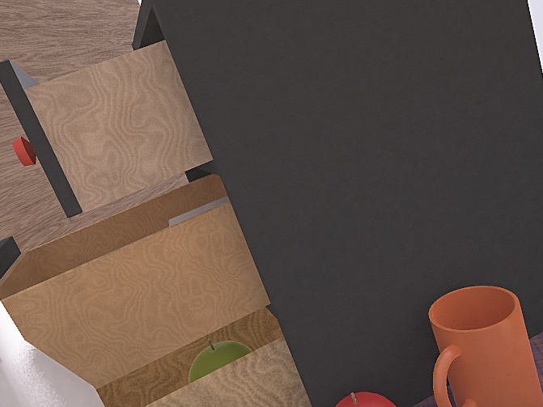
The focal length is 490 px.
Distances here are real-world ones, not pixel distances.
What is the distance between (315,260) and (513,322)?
0.527 ft

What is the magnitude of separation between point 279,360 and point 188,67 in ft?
0.863

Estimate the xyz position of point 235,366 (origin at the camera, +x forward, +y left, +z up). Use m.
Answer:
(0.429, 0.031, -0.144)

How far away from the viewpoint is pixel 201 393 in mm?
422

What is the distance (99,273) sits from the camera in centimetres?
38.3

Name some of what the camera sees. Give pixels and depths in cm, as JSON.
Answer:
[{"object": "mug", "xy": [485, 359], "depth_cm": 38.9}]

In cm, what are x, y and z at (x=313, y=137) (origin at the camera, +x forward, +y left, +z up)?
(40.1, -3.4, 5.3)

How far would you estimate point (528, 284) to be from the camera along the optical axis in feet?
1.606

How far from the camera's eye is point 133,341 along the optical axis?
0.398m

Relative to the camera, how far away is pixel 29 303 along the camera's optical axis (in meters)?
0.370

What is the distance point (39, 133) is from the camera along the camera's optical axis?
35.6 centimetres

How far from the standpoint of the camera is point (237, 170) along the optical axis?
385 millimetres

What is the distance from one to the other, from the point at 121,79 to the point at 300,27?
14.3cm

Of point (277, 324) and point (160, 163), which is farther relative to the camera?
point (277, 324)

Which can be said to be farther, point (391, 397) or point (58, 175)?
point (391, 397)

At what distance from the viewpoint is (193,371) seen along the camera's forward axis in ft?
1.658

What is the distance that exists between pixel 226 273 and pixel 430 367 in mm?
218

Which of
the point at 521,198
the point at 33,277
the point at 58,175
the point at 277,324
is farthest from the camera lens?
the point at 277,324
